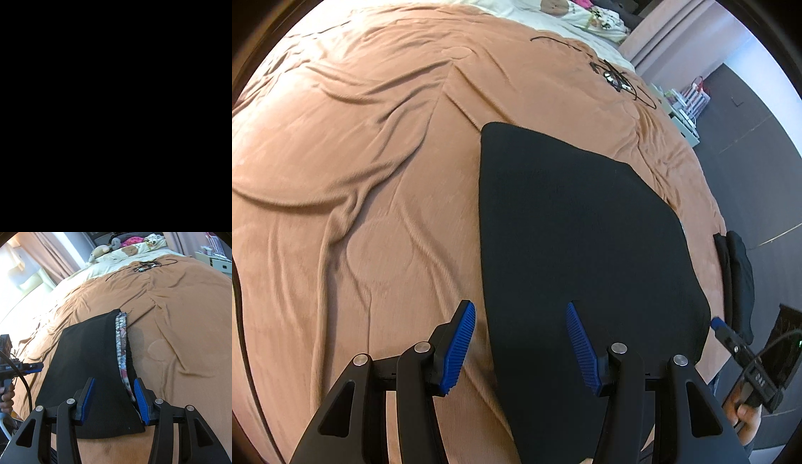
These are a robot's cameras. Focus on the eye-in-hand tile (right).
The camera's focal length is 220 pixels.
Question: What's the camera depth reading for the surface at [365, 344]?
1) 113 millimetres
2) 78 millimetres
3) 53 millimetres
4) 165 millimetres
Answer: 1

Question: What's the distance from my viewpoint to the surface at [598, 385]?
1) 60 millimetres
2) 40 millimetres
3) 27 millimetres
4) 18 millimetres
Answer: 1

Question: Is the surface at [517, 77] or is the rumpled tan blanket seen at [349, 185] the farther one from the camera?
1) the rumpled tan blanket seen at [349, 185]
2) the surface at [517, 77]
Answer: 2

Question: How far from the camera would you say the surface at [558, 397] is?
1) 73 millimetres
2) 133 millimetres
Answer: 2

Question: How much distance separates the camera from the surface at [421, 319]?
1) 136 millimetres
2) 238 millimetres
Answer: 1

